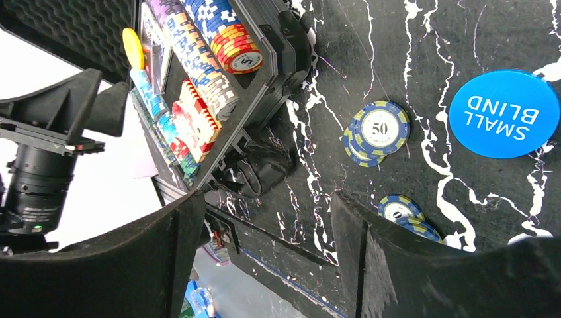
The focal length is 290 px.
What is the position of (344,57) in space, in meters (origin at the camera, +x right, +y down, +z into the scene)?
(0.049, -0.081, 0.223)

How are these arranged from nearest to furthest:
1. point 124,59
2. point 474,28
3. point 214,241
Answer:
point 474,28 < point 124,59 < point 214,241

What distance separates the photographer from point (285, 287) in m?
0.446

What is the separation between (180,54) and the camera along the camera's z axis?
0.886 ft

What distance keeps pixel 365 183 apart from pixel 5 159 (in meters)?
0.746

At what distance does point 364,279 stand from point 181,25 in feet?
0.878

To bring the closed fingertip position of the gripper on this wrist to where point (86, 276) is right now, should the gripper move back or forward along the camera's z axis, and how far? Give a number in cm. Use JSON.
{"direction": "back", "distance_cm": 9.1}

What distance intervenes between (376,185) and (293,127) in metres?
0.102

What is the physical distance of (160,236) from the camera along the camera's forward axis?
0.311 feet

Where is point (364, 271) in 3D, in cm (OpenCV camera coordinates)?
(2.7, 3.5, 9.1)

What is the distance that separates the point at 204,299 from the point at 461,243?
0.816 meters

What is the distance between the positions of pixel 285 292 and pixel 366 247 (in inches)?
15.97

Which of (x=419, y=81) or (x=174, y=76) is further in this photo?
(x=174, y=76)

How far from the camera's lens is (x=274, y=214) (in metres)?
0.392

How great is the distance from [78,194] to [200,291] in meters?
0.420

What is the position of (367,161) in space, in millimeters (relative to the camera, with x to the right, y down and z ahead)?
(72, 0, 238)

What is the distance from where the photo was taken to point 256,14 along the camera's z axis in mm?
211

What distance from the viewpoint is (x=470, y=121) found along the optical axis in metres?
0.168

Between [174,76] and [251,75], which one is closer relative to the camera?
[251,75]

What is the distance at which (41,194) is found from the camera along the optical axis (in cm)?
33.1

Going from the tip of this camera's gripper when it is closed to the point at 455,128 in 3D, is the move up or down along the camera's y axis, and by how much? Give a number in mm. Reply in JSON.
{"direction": "up", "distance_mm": 38}

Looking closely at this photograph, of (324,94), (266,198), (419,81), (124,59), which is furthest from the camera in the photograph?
(124,59)

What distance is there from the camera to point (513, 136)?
0.155m

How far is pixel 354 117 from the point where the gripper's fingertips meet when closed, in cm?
11.3

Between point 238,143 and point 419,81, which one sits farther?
point 238,143

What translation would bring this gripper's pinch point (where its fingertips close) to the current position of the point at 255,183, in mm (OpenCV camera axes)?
(-24, 9, 199)

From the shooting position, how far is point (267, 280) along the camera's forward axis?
1.603 ft
